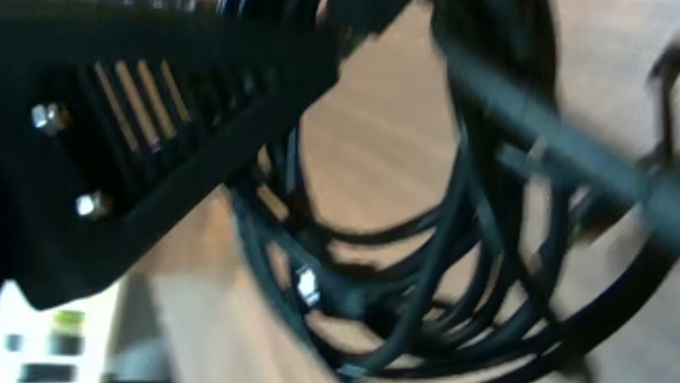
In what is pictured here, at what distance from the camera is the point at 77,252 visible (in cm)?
14.6

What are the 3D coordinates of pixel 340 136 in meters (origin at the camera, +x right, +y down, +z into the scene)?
(0.000, -0.032, 0.405)

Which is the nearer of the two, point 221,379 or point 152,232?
point 152,232

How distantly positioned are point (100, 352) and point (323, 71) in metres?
2.24

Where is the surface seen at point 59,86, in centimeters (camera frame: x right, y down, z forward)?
(-5.7, -2.1, 13.9)

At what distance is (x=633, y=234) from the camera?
0.20 m

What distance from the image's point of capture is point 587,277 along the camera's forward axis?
0.21 metres

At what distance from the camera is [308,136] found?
1.484 feet

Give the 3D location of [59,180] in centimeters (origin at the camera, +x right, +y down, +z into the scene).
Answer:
(-5.7, -0.2, 14.0)

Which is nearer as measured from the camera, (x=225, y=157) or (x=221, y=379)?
(x=225, y=157)

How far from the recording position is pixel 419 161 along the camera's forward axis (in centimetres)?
31.8

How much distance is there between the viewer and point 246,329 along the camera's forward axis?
1.655ft

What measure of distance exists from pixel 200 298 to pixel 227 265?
8.3 centimetres

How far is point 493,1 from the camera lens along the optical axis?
0.12 metres

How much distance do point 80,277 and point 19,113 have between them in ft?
0.12

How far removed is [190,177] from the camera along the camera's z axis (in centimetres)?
15.2

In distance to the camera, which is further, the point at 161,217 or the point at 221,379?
the point at 221,379

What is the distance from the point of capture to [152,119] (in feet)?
0.48

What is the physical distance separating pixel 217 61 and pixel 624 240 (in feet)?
0.43

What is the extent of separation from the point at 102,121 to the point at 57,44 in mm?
17

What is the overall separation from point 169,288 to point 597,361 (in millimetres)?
642
